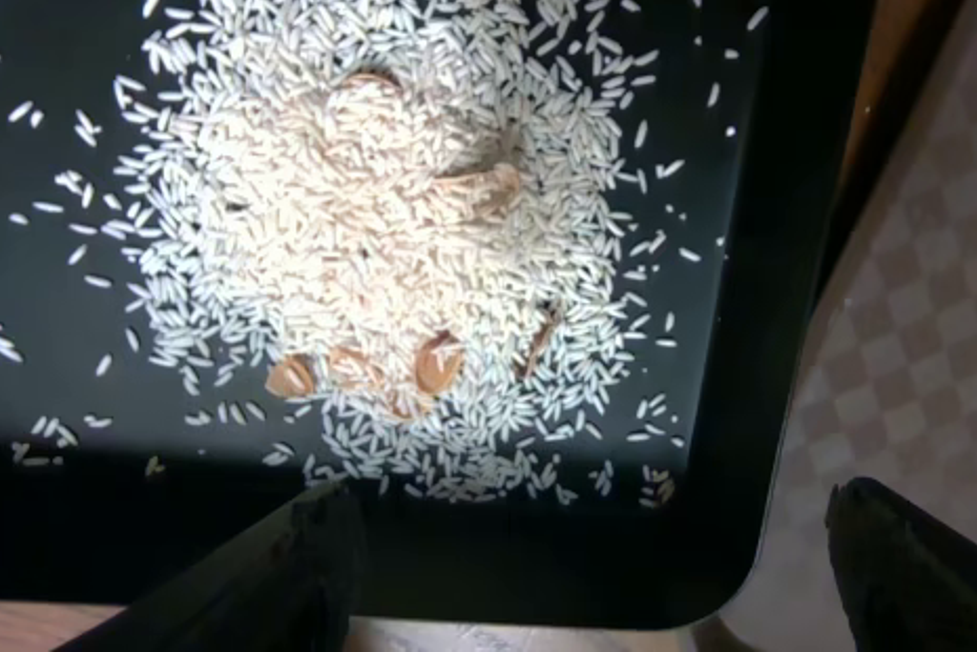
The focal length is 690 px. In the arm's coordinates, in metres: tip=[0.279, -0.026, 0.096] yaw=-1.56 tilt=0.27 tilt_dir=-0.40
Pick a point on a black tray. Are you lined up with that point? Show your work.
Black tray: pixel (74, 535)
Where the gripper would land: (549, 319)
Error right in the picture: about -0.127 m
Error up in the picture: about -0.055 m
Picture right, in the arm's axes = (cos(yaw), sin(yaw)) = (cos(-1.56), sin(-1.56)) = (0.011, -1.000)
Picture up, in the arm's axes = (-sin(yaw), cos(yaw)) = (1.000, 0.011)
Move = error right * picture right + error up * picture up = -0.127 * (0.011, -1.000) + (-0.055) * (1.000, 0.011) = (-0.056, 0.126) m
Target = tip + move = (0.279, -0.026) + (-0.056, 0.126) = (0.223, 0.100) m
Distance to move = sqrt((-0.056)^2 + 0.126^2) = 0.138 m
Lined up (within 0.02 m)? 0.138 >= 0.02, so no
